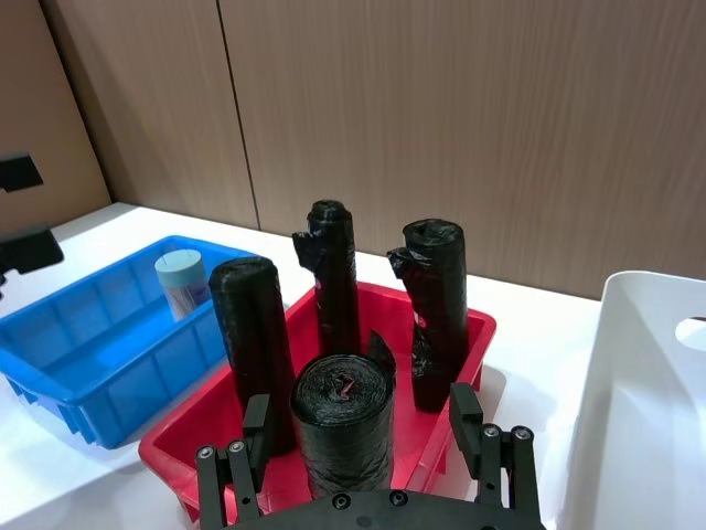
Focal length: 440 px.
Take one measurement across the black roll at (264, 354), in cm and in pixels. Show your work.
Real size ≈ 4.1 cm
Endpoints: (230, 360), (288, 351)
Apparent size = √((288 - 230)² + (360 - 351)²) = 59 px
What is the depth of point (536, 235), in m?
0.510
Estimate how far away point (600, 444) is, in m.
0.345
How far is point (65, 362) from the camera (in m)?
0.458
